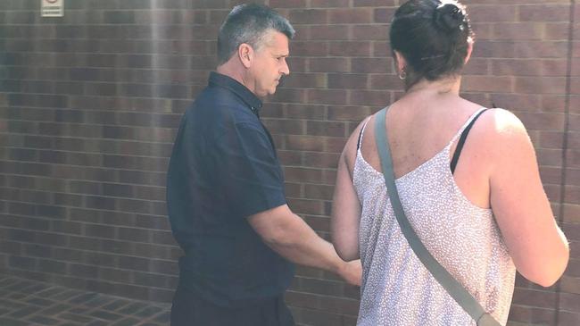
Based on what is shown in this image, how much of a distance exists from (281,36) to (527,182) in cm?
155

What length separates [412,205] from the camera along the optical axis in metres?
2.25

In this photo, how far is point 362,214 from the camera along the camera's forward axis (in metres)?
2.45

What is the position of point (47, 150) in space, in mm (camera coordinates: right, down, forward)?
(-1926, -99, 6098)

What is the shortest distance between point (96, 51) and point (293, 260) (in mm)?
3338

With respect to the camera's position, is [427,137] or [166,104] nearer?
[427,137]

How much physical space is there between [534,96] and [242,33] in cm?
206

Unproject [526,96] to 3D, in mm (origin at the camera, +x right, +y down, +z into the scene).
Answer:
(1390, -389, 4516)

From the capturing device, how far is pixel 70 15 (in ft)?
19.5

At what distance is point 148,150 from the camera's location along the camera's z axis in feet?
18.8

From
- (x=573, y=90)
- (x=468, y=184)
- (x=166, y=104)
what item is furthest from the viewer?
(x=166, y=104)

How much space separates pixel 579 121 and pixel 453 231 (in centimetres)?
258

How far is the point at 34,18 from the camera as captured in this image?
19.9ft

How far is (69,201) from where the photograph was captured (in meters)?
6.07

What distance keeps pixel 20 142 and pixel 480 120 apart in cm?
487

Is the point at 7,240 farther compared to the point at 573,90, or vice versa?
the point at 7,240

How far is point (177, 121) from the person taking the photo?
18.4ft

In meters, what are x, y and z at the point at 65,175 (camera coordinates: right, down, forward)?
(-1.77, 0.10, 6.05)

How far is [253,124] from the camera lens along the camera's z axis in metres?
3.05

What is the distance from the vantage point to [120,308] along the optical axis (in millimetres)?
5766

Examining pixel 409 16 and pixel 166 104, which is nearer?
pixel 409 16

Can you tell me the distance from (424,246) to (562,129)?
256 cm

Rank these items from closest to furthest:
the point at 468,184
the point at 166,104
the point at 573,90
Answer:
the point at 468,184, the point at 573,90, the point at 166,104
